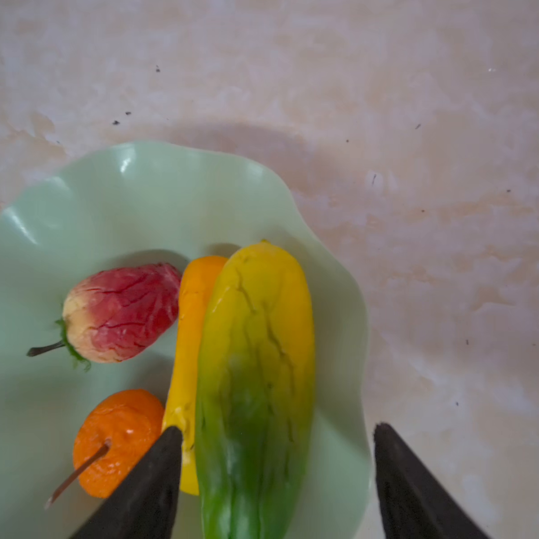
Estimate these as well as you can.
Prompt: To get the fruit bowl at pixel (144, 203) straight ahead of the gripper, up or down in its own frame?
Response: up

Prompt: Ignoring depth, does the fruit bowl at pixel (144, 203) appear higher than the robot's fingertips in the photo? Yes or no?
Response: yes

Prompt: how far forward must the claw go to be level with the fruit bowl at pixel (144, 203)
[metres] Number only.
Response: 0.111

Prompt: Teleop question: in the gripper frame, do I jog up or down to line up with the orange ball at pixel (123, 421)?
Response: down

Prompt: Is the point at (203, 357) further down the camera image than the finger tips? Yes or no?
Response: no

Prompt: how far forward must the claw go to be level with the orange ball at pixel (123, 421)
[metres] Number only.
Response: 0.048

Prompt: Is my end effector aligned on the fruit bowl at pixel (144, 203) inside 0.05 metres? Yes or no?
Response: no

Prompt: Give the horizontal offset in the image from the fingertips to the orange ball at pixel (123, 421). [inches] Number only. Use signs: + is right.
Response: -3.1

